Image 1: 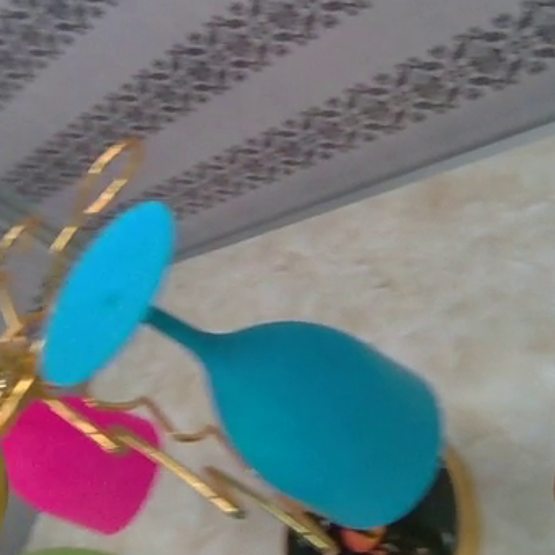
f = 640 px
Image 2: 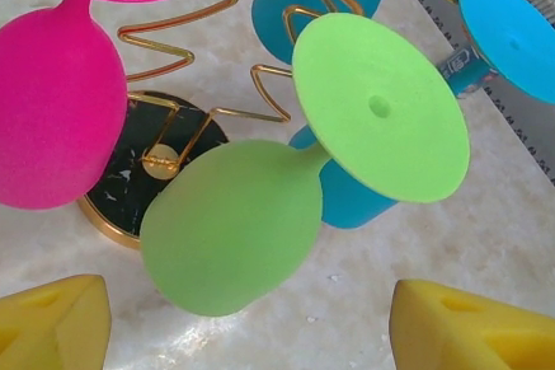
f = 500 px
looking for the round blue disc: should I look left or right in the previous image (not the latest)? left
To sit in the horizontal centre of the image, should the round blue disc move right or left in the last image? left
